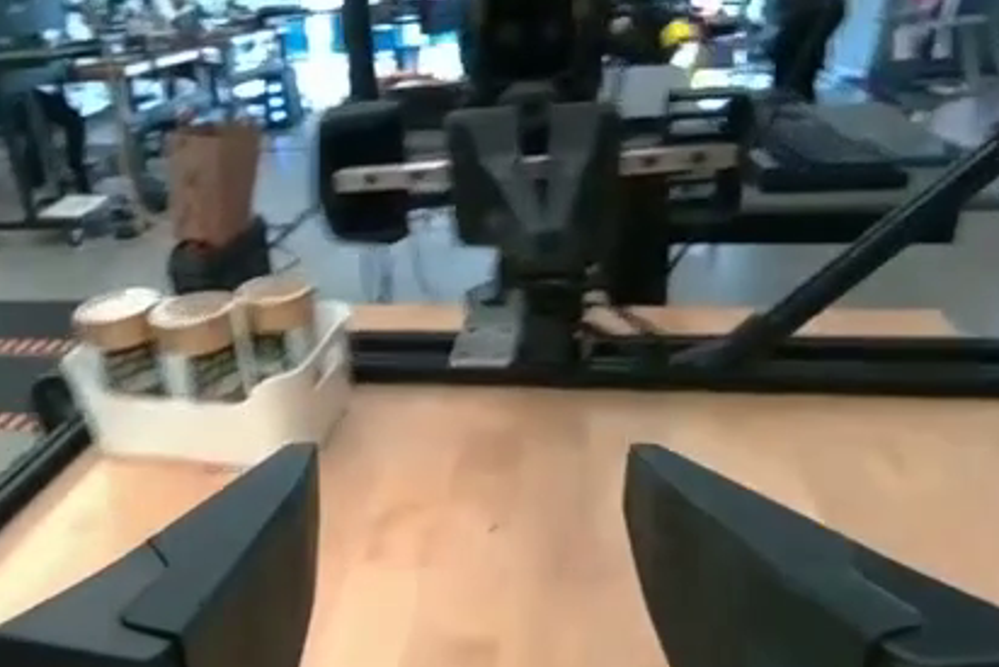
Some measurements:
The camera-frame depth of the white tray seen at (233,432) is 56.6 cm.
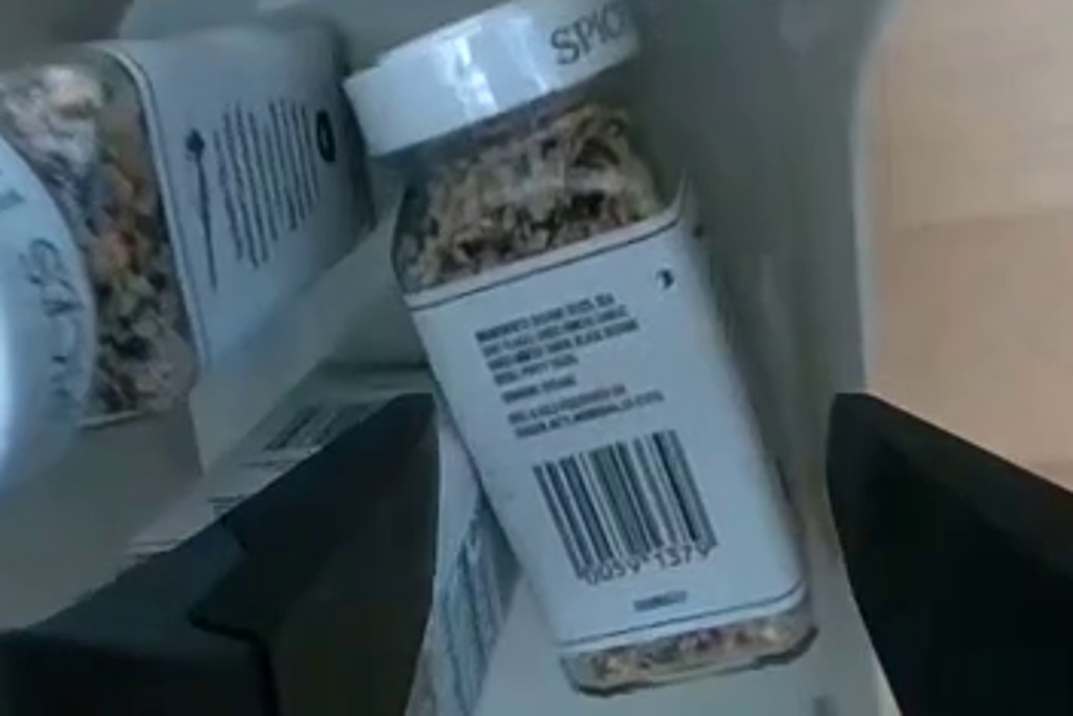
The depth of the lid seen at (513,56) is 13.1 cm.
